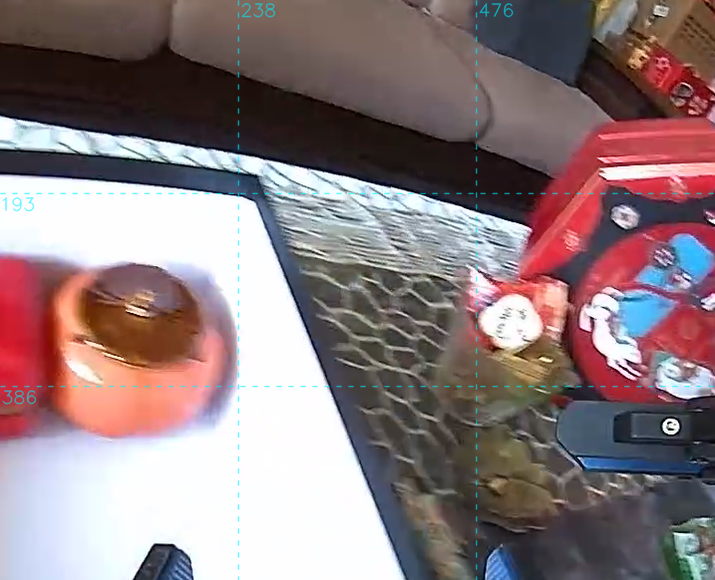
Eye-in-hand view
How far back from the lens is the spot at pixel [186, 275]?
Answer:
Around 30 cm
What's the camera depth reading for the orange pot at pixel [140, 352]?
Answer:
Around 25 cm
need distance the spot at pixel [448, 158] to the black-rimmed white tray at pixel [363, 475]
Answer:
Around 101 cm
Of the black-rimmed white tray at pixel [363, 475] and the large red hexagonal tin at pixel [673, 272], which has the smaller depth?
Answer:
The black-rimmed white tray
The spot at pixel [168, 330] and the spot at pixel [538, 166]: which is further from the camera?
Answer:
The spot at pixel [538, 166]
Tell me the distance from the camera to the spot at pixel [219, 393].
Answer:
Around 31 cm
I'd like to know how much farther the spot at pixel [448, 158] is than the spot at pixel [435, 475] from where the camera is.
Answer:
Around 79 cm
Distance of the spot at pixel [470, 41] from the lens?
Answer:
Around 133 cm
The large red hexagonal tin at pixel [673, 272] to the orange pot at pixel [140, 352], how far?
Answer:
Around 35 cm
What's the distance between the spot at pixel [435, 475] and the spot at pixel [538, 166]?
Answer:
Around 101 cm
